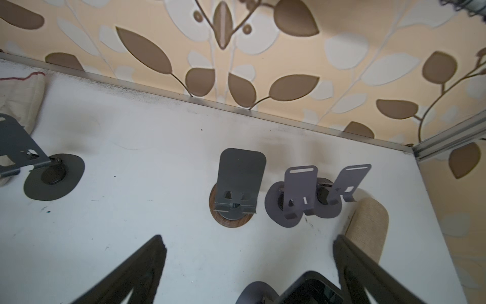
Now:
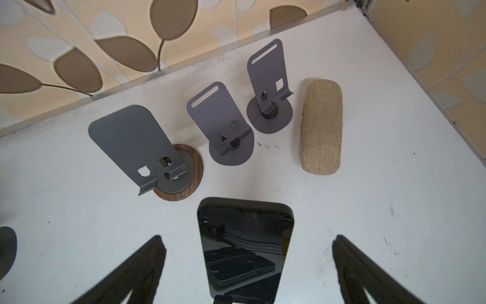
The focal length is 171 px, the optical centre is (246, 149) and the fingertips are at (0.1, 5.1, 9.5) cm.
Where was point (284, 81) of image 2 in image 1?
[353, 189]
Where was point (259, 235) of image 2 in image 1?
out of view
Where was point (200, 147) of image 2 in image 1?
[261, 192]
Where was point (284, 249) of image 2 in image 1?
out of view
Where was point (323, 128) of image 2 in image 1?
[367, 244]
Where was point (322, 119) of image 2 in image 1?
[369, 235]
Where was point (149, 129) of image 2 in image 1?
[256, 172]
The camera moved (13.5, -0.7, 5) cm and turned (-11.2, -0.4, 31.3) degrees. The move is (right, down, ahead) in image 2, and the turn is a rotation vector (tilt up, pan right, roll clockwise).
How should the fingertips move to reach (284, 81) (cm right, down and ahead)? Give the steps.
Match in image 1: (353, 189)
Lens distortion: small
Corrected for the turn = (353, 189) rotated by (11.2, 0.4, -31.3) degrees = (352, 95)
Parallax in x = 352 - 284 = 68 px
Pixels from centre = 352 - 246 = 106 px
Depth = (focal length × move right - pixels from centre × move ahead) / parallax = (171 × 13.5 - 106 × 5) / 68 = (2308.5 - 530) / 68 = 1778.5 / 68 = 26.2 cm
Right of the camera ≈ 5.8 cm
Down from the camera ≈ -9.7 cm
From the fingertips = (right, down, depth) - fingertips = (5.8, -9.7, 26.2) - (0.1, 5.1, 9.5) = (5.7, -14.8, 16.7) cm
Would closing now pinch that exact spot? no
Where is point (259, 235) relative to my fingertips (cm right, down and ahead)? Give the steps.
Match in image 1: out of view, so can't triangulate
Depth by eye ≈ 13.2 cm
Right of the camera ≈ 1.0 cm
Down from the camera ≈ 6.2 cm
From the fingertips = (right, down, depth) - fingertips = (1.0, 6.2, 13.2) - (0.1, 5.1, 9.5) = (0.9, 1.1, 3.7) cm
Would closing now pinch that exact spot? no
